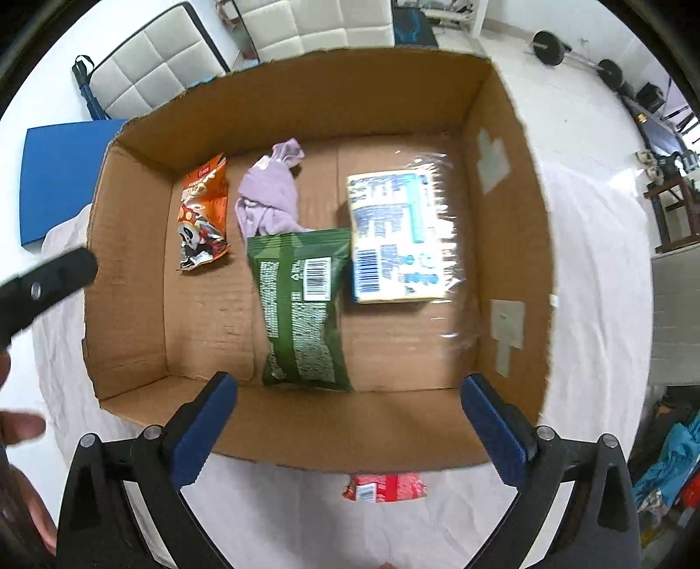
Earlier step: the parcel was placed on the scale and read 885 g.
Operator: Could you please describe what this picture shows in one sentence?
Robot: A wrist or gripper camera looks down into an open cardboard box holding a few packaged items and a piece of purple cloth, with dark gripper jaws at the bottom of the view.
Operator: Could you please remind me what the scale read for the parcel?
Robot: 885 g
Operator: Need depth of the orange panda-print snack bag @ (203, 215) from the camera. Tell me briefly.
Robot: Approximately 194 mm.
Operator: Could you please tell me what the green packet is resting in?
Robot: A cardboard box
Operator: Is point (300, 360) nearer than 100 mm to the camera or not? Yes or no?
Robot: no
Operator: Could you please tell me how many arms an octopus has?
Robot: An octopus has eight arms.
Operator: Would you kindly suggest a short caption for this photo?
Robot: Gripper above a box of packaged goods
